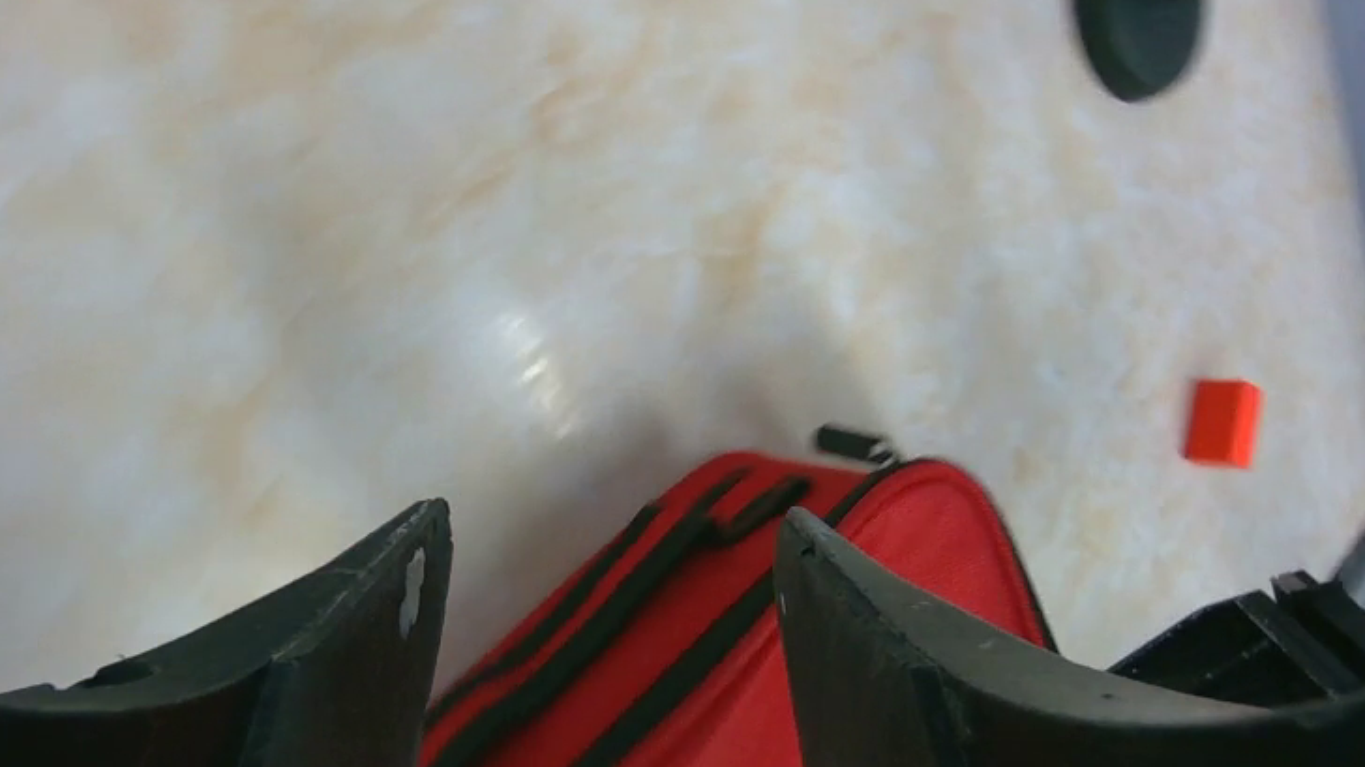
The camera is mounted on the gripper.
I'm curious how long the small orange-red block is. In mm, please.
50 mm.

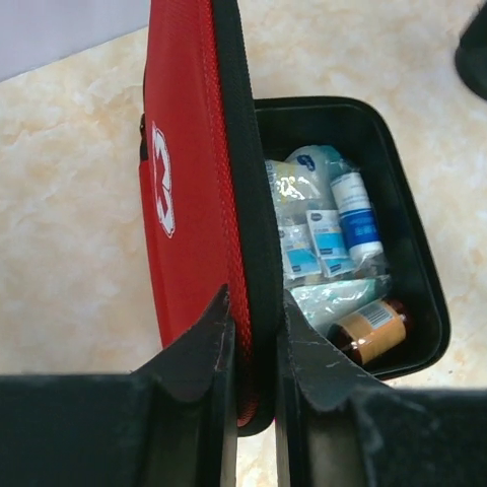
I'm curious how long the white bottle seen at (363, 244) is. In mm, please.
88 mm.

